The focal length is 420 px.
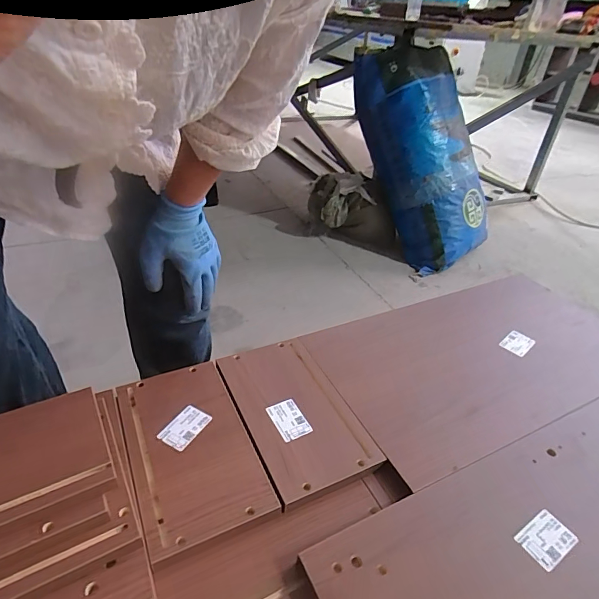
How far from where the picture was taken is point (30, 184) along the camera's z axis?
48.4 cm

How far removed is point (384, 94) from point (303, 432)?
1.377 meters

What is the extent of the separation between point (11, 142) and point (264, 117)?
26.3 cm

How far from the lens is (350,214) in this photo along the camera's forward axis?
5.861ft

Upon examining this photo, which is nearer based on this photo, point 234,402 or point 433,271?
point 234,402

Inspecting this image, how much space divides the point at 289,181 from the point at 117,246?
1760 millimetres

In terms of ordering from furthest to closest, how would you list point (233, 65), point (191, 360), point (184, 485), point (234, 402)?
point (191, 360) → point (234, 402) → point (184, 485) → point (233, 65)

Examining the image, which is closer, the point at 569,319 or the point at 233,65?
the point at 233,65

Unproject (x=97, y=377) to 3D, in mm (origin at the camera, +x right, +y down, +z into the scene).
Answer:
(-579, 223, 1203)

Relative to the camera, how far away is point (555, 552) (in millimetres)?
432

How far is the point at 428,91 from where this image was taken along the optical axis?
157.2cm

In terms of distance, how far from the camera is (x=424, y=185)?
1.597 m

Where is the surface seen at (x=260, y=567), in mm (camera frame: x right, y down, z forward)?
(-40, 274, 424)

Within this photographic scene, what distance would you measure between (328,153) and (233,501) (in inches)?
86.84

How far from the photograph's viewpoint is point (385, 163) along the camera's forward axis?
1.637m

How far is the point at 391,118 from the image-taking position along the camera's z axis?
159.2 cm

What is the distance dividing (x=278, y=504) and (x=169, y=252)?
0.351 m

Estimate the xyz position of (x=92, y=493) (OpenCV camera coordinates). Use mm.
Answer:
(-205, 192, 412)

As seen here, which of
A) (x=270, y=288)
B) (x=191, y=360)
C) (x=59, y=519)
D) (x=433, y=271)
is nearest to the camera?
(x=59, y=519)

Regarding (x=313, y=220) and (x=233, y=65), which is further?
(x=313, y=220)

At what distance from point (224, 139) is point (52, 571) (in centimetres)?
46.0

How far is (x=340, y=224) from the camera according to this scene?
5.827 ft

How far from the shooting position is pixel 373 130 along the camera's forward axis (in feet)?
5.358
